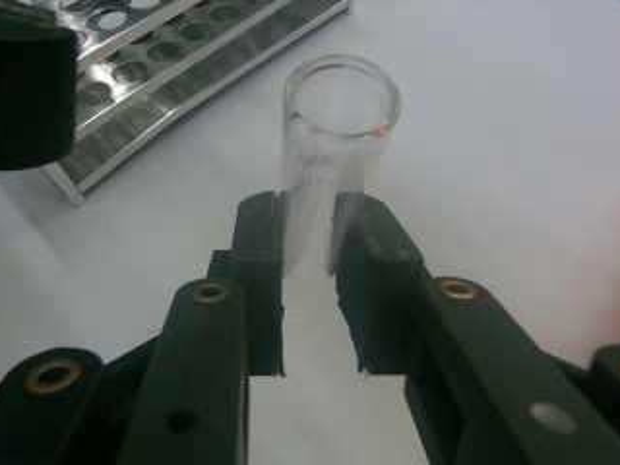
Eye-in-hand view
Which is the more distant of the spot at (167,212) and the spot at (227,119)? the spot at (227,119)
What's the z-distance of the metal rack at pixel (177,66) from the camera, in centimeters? 22.3 centimeters
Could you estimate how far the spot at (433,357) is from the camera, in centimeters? 7.4 centimeters
